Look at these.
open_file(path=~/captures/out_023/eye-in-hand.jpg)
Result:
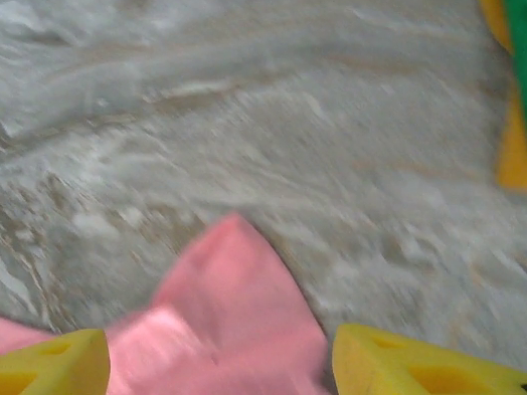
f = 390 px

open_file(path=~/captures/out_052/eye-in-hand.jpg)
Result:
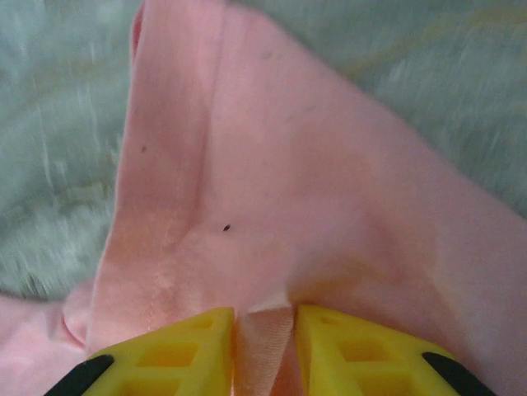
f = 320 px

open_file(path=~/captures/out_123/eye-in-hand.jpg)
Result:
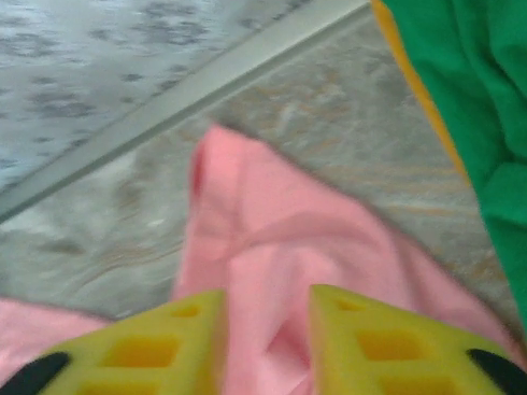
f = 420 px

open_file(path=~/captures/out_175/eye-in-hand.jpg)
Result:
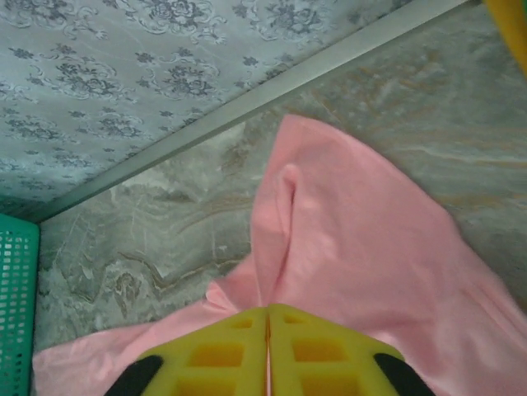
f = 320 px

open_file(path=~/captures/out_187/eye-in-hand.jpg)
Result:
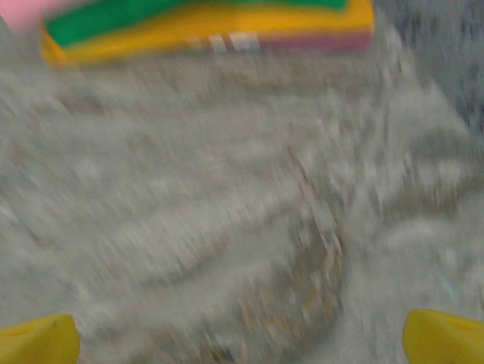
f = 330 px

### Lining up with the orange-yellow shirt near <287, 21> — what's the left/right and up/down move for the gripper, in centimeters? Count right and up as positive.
[+3.5, +9.0]

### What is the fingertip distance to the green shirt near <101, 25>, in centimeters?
21.1

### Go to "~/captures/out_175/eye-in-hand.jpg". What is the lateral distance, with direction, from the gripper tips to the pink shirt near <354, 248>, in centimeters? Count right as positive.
+5.9

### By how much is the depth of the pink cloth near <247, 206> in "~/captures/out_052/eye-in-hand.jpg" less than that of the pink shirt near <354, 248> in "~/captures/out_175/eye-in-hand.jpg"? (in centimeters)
11.9

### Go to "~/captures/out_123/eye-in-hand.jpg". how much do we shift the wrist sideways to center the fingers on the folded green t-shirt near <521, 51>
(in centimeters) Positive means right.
+7.7

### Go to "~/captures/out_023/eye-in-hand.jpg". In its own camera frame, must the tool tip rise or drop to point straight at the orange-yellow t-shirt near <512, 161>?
up

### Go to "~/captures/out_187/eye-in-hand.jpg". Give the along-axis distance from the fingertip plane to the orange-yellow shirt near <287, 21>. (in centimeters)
19.8

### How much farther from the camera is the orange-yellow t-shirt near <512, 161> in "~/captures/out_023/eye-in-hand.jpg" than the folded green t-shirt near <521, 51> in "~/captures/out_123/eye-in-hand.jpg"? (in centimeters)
5.0

